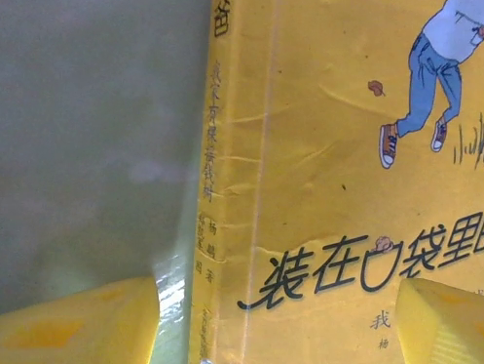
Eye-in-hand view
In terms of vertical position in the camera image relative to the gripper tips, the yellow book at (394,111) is further up.
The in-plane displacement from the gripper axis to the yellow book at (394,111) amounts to 2.9 centimeters right and 3.5 centimeters up.
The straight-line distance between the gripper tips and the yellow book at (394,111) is 5.0 centimeters.
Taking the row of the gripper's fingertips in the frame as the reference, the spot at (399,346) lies below it.
